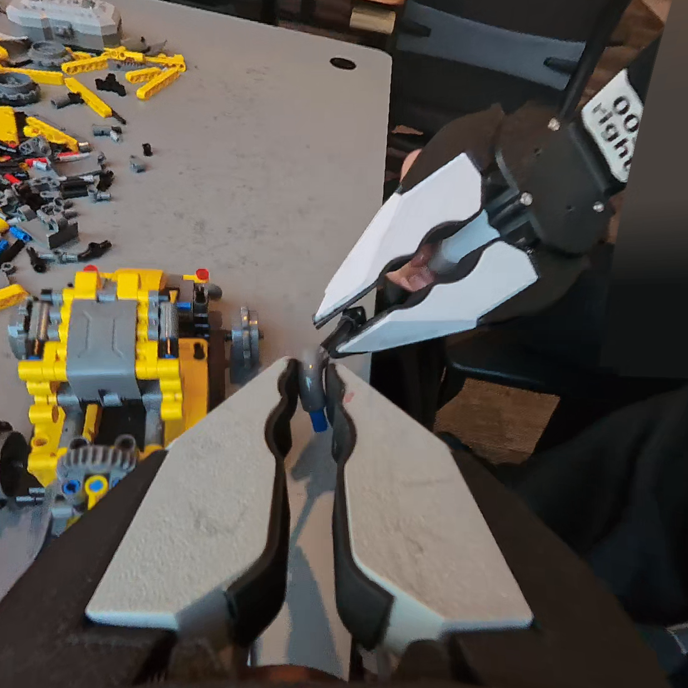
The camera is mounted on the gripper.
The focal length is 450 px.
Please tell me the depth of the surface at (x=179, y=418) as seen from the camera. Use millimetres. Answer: Approximately 190 mm.
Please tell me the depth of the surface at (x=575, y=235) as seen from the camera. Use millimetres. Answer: Approximately 224 mm.
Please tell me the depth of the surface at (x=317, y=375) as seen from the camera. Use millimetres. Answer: Approximately 140 mm.
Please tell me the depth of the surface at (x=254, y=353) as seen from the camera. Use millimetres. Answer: Approximately 257 mm.
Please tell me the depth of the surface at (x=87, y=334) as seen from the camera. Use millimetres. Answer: Approximately 165 mm.
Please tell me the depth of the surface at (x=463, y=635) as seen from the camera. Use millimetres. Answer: Approximately 59 mm.
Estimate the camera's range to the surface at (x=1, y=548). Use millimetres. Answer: Approximately 178 mm.
